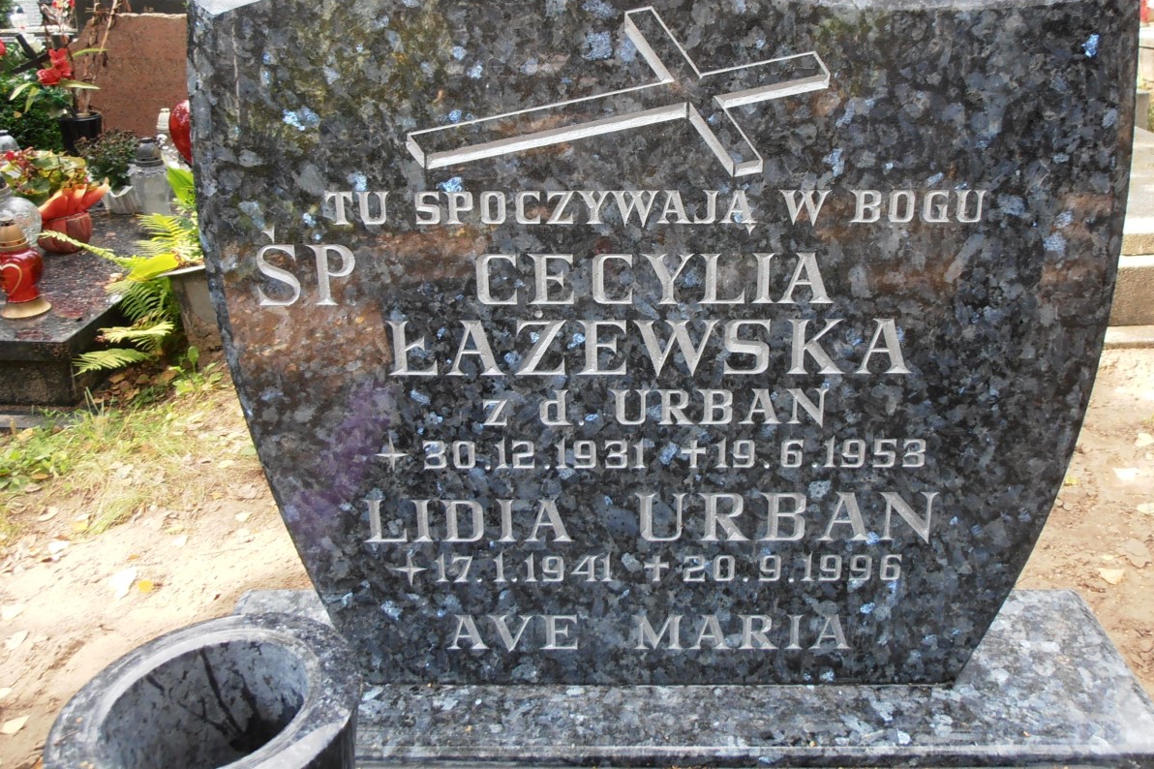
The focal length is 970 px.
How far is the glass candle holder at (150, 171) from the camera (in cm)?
289.7
